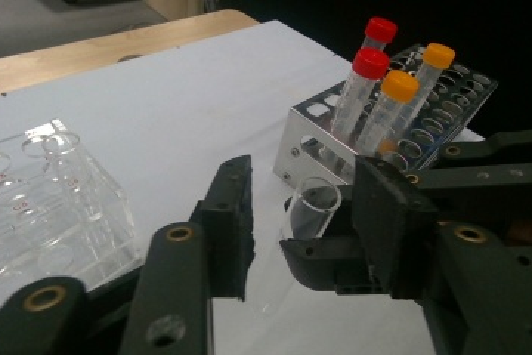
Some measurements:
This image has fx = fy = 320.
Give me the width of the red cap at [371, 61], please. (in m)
0.020 meters.
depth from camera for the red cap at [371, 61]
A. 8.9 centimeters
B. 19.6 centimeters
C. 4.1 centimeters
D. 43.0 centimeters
B. 19.6 centimeters
